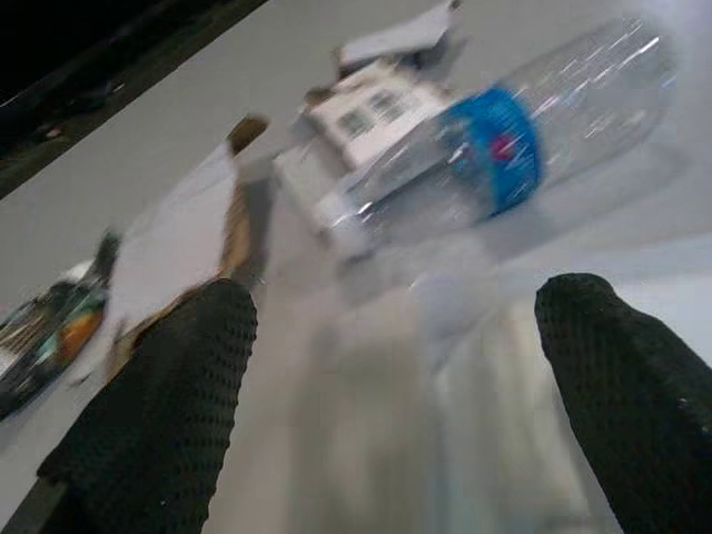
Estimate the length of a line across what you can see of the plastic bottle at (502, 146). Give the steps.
Physical size ≈ 4.5 cm
Edge pixels: (477, 96), (527, 195)
Size in the image = √((527 - 477)² + (195 - 96)²) = 111 px
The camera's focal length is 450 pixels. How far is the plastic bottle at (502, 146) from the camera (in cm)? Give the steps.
Depth = focal length × physical size / size in the image = 450 × 4.5 / 111 = 18.2 cm
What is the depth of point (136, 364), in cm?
6.7
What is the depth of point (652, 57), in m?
0.177
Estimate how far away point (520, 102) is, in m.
0.176
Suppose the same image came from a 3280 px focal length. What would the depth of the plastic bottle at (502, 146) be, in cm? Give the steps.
Depth = focal length × physical size / size in the image = 3280 × 4.5 / 111 = 133.0 cm
